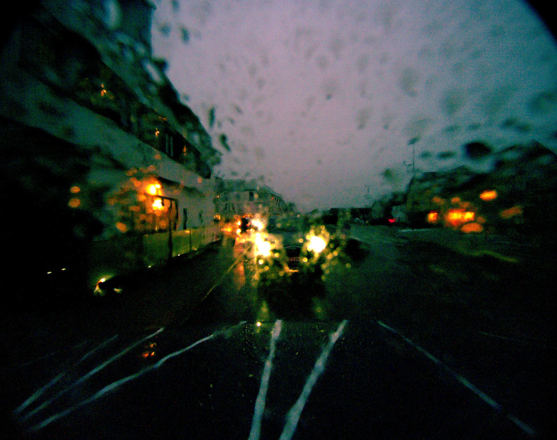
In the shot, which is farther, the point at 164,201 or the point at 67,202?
the point at 164,201

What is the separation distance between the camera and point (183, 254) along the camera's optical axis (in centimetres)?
671

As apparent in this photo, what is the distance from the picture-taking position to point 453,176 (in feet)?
114

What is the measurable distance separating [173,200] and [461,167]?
51895 millimetres

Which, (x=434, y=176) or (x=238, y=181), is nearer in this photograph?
(x=434, y=176)

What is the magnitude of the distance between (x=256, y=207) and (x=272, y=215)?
907 cm

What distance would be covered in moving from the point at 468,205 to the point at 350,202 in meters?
32.3

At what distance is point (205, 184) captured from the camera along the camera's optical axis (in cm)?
1559

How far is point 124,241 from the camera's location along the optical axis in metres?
6.58

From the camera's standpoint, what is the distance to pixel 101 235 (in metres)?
6.03

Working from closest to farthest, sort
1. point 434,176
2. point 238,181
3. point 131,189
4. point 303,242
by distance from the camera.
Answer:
point 303,242, point 131,189, point 434,176, point 238,181

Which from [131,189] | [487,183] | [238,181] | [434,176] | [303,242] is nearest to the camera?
[303,242]

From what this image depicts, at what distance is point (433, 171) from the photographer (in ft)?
149

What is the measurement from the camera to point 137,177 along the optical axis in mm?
7690

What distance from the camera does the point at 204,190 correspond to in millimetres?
15162

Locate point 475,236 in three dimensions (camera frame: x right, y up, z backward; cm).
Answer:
(1292, -95, -1287)

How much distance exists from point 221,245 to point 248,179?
152 feet

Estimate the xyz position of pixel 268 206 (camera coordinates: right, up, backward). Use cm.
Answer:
(-309, 422, -5335)

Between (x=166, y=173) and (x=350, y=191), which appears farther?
(x=166, y=173)

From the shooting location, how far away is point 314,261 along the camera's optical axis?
4866 millimetres

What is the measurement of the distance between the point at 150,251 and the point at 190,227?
8121mm

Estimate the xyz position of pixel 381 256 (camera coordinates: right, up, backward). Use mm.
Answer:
(4164, -1416, -8024)

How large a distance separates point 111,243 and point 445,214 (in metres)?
46.8
